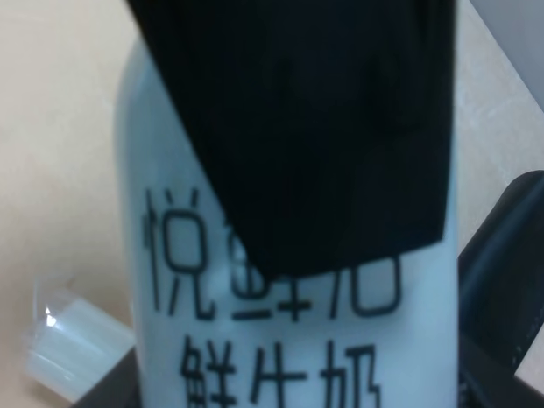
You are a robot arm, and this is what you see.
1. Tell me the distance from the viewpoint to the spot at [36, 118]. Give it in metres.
0.349 m
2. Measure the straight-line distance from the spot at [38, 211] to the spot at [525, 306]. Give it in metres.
0.322 m
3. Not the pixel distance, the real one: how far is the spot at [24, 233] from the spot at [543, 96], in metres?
0.409 m
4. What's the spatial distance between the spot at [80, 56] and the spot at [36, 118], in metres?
0.055 m
